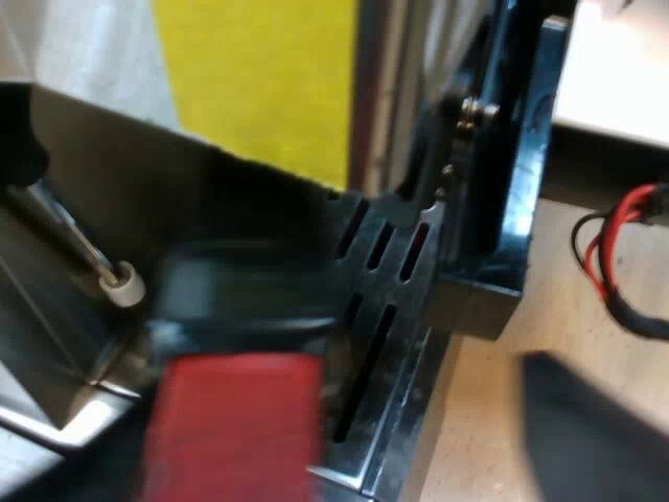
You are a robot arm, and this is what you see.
The photo places the slotted drip tray at column 382, row 345 at a depth of 0.263m.
From the espresso machine at column 376, row 115 to the slotted drip tray at column 382, row 345 it is 0.197m.
Of the surface at column 330, row 61 and the surface at column 49, row 265, nearest the camera position is the surface at column 330, row 61.
From where the picture was taken, the surface at column 60, row 393 is about 0.232m away.
The scene depth at the espresso machine at column 376, row 115 is 0.073m.
